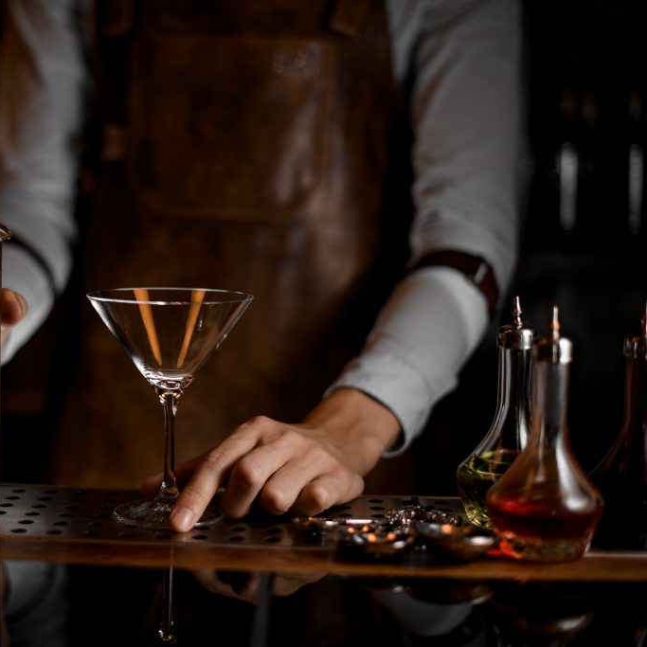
(1) how far away is the glass bottle with metal stopper @ (545, 473) from the perforated metal drip tray @ (33, 515)
Give it in millimeters. Answer in a sentence.
Solution: Measured in 3D, the distance from the perforated metal drip tray @ (33, 515) to the glass bottle with metal stopper @ (545, 473) is 369 mm.
(2) What distance separates the martini glass @ (169, 365) from the metal pourer cap @ (554, 344)? Give it in millimeters. Answer in a sentence.
Solution: The estimated distance from the metal pourer cap @ (554, 344) to the martini glass @ (169, 365) is 292 mm.
(3) How far is the glass bottle with metal stopper @ (545, 473) from me, looking through this camera? Give it in millimeters. Answer in a sentence.
Solution: The distance between the lens and the glass bottle with metal stopper @ (545, 473) is 976 mm.
(4) What's the length of the vector from the green liquid bottle @ (501, 422) to the spot at (633, 484)? Give it in millimeters. Answer in a sentence.
Solution: Going straight from the green liquid bottle @ (501, 422) to the spot at (633, 484) covers 99 mm.
(5) Give the depth of the metal pourer cap @ (554, 344) relative to the camera. Give it in millimeters. Answer in a sentence.
Solution: In this image, the depth of the metal pourer cap @ (554, 344) is roughly 967 mm.
(6) Would the spot at (501, 31) be more than 2700 mm from the camera in this shot? Write 1 for yes and 0 for no.
Solution: 0
(7) Does the martini glass @ (169, 365) lie beyond 700 mm of the camera? Write 1 for yes and 0 for no.
Solution: 1
